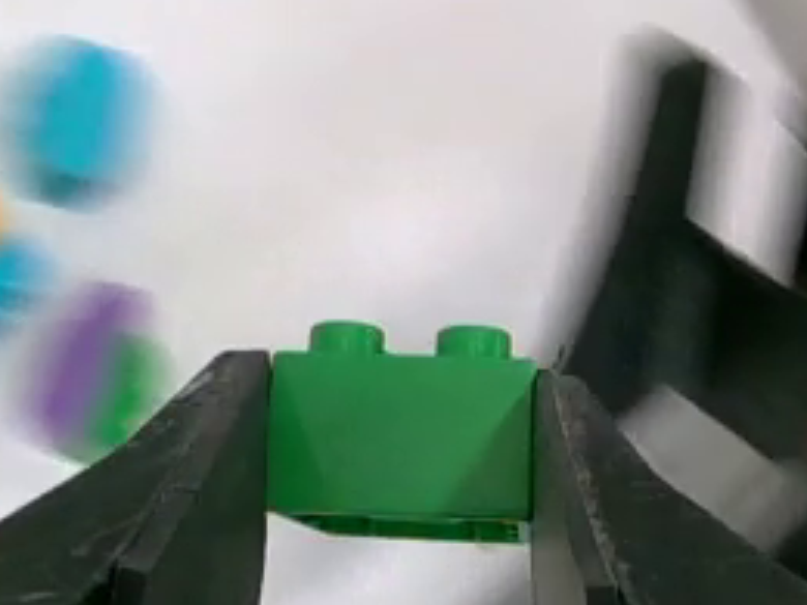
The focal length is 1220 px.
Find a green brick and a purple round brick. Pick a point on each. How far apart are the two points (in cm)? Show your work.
Green brick: pixel (392, 445), depth ≈ 14.1 cm
Purple round brick: pixel (72, 367), depth ≈ 48.0 cm
Difference across the image ≈ 14.4 cm
Depth difference = 48.0 - 14.1 = 33.9 cm
Total distance = √(difference across the image² + depth difference²) = √(14.4² + 33.9²) = 36.8 cm
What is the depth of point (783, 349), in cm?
30.5
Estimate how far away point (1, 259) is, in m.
0.472
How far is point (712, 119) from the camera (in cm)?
29.6
